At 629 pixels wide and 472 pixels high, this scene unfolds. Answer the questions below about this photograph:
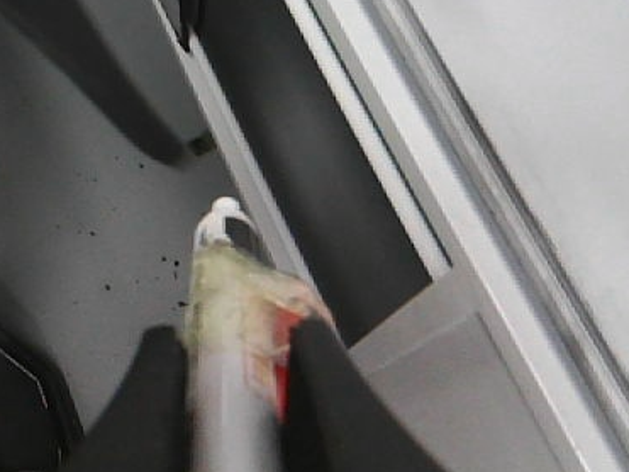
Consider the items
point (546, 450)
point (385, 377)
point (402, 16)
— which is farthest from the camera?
point (385, 377)

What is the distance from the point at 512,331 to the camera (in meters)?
0.331

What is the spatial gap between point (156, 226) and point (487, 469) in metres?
0.800

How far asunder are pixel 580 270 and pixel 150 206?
967 millimetres

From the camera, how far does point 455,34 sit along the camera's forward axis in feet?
0.934

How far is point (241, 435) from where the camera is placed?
9.6 centimetres

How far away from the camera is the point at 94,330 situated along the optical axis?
1117 millimetres

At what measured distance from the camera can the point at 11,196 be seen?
115.8 cm

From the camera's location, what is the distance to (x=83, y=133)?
1200 mm

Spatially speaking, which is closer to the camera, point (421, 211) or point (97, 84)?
point (97, 84)

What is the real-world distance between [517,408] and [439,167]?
0.113 m

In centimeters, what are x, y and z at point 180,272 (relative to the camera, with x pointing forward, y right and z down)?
(116.2, -18.8, 5.2)

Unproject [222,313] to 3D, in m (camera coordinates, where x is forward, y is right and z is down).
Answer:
(0.132, -0.015, 0.012)

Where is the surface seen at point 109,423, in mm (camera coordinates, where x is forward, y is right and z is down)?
(86, -21, 19)

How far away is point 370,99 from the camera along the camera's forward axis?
362 mm

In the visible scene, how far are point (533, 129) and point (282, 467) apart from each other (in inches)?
7.68

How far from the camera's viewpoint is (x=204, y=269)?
0.502 feet

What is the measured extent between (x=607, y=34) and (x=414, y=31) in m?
0.103

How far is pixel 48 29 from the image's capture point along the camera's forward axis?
0.131 meters

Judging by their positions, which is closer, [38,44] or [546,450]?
[38,44]

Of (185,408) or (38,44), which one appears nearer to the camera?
(185,408)

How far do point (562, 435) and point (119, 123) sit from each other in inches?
9.52

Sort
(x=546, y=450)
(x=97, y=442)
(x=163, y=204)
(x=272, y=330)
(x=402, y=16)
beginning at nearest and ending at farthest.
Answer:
(x=97, y=442) → (x=272, y=330) → (x=402, y=16) → (x=546, y=450) → (x=163, y=204)
